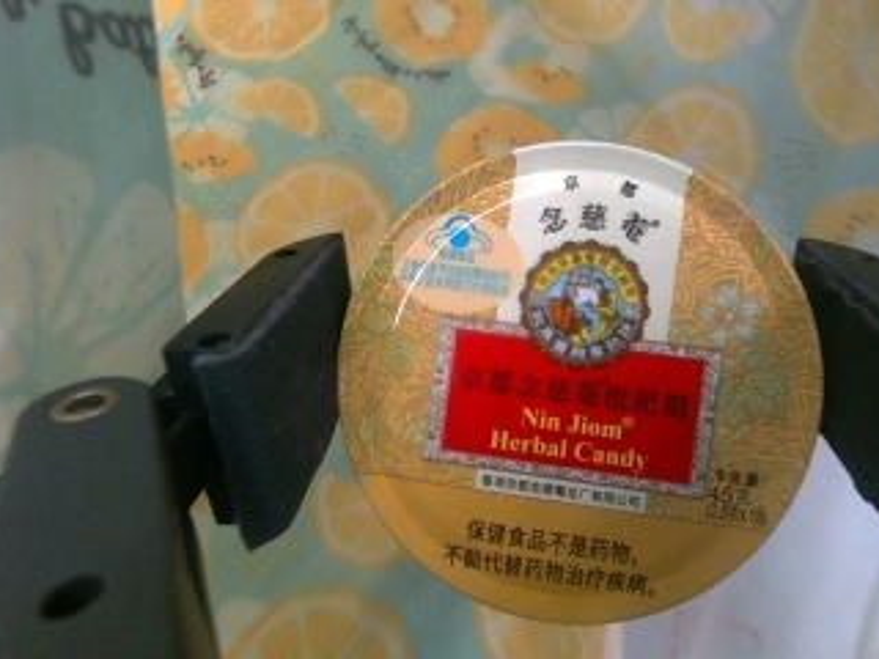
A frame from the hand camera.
The width across the round candy tin at (580, 372) works out to 6.3 cm.
The round candy tin at (580, 372) lies at roughly 7.8 cm from the camera.
